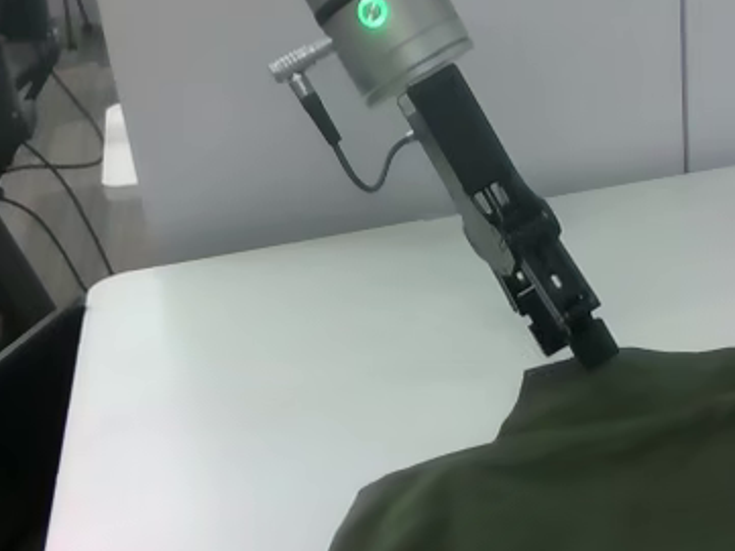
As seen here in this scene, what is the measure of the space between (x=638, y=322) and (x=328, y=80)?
1.019ft

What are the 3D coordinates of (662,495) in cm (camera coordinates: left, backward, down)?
(-12.4, -51.1, 9.3)

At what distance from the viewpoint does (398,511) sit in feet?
1.696

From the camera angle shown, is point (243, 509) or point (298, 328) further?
point (298, 328)

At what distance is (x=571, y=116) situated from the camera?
89.8 cm

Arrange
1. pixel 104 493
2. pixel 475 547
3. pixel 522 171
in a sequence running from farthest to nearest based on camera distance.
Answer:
pixel 522 171 > pixel 104 493 > pixel 475 547

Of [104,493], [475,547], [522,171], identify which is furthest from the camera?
[522,171]

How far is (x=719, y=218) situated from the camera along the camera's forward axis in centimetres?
81.4

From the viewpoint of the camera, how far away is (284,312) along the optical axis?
77.5cm

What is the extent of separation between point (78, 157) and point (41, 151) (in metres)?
0.063

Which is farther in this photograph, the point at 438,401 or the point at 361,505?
the point at 438,401

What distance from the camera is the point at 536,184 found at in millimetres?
916

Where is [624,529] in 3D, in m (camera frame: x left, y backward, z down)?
(-0.104, -0.492, 0.103)

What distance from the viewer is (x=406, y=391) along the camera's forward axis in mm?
651

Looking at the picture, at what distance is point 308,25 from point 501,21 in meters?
0.135

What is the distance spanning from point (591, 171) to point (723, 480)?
0.434m

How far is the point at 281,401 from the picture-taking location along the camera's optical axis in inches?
25.93

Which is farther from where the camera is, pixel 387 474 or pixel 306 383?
pixel 306 383

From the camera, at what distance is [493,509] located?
1.678ft

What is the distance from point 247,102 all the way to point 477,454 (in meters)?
0.405

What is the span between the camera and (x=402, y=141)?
2.881 ft

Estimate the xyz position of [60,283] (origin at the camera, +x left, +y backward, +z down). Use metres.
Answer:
(0.519, -2.127, 0.015)

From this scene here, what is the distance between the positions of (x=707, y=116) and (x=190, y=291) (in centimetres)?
40.0
